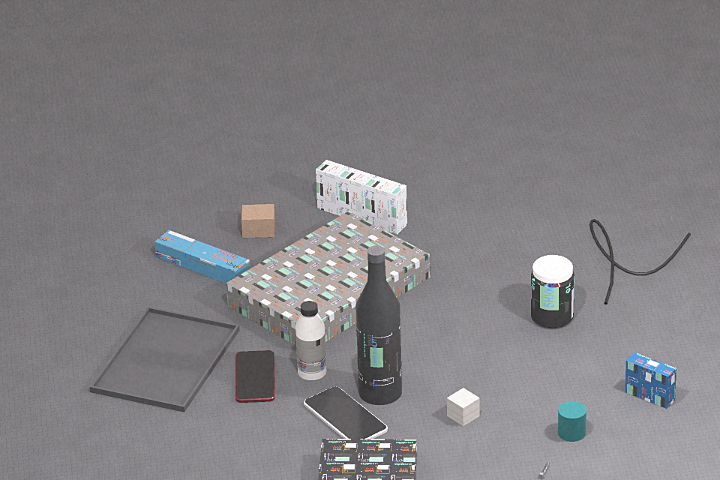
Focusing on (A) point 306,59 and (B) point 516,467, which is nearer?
(B) point 516,467

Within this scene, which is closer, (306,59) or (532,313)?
(532,313)

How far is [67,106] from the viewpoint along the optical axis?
5854mm

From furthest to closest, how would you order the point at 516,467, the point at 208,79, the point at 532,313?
the point at 208,79 → the point at 532,313 → the point at 516,467

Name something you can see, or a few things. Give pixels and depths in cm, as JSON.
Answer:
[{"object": "tray", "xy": [165, 359], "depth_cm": 514.1}, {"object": "phone", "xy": [255, 376], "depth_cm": 508.4}]

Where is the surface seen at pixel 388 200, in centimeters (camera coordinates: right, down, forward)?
(5.4, -7.4, 541.2)

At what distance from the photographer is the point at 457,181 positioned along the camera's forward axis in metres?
5.592

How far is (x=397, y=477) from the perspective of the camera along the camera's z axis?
4.805 meters

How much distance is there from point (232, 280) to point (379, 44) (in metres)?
0.949

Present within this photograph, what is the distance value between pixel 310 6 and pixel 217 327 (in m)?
1.158

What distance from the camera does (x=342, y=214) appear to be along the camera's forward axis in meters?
5.497

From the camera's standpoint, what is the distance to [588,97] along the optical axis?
5830 millimetres

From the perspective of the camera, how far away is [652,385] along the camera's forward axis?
4982 millimetres

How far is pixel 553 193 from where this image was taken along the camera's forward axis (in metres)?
5.546

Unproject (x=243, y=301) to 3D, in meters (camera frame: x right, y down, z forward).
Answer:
(-0.211, 0.112, 5.229)

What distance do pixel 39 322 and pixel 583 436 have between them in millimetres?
1030

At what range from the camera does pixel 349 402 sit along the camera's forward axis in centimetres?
501.7

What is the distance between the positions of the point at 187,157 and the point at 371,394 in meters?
0.876
